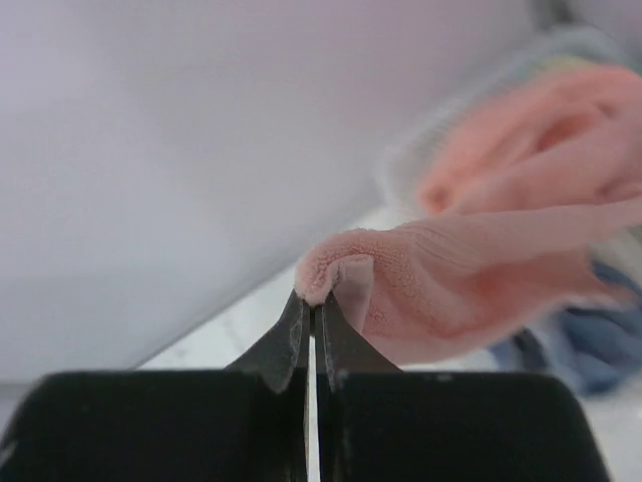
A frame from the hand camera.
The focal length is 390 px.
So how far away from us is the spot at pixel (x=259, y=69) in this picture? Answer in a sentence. The z-distance from the camera to the spot at pixel (x=259, y=69) is 40 centimeters.
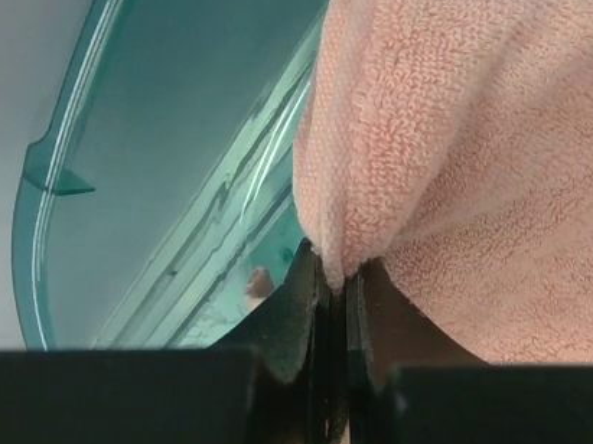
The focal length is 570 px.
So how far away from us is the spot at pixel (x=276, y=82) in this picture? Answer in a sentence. The z-distance from the camera to the spot at pixel (x=276, y=82) is 22 centimeters.
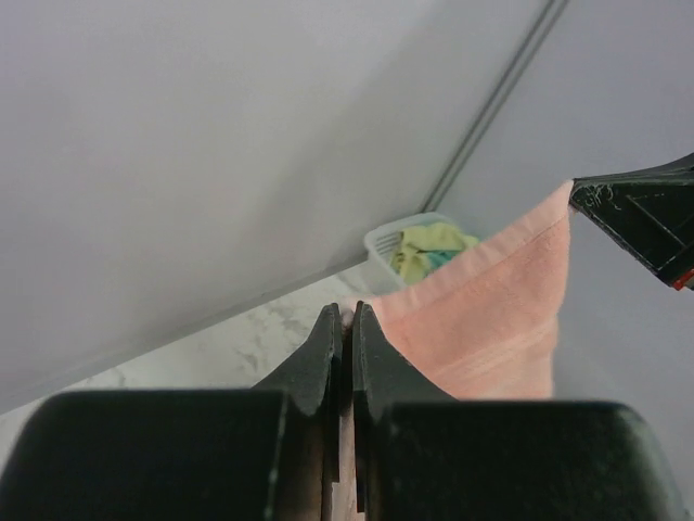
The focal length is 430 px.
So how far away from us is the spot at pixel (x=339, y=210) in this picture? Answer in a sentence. The z-distance from the camera to the spot at pixel (x=339, y=210) is 73 centimeters.
